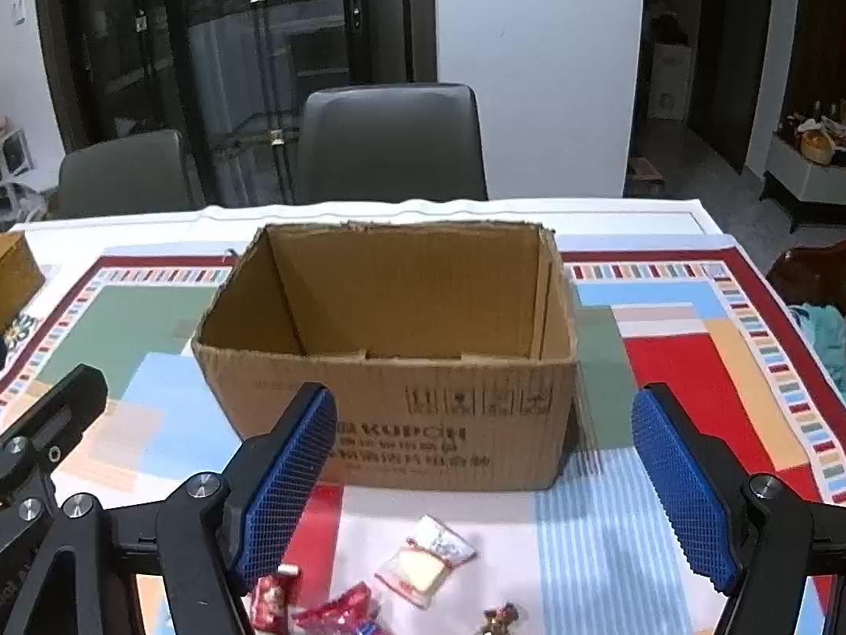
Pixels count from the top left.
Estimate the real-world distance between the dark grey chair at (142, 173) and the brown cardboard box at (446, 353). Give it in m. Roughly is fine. ~0.76 metres
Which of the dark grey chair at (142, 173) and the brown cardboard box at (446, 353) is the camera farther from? the dark grey chair
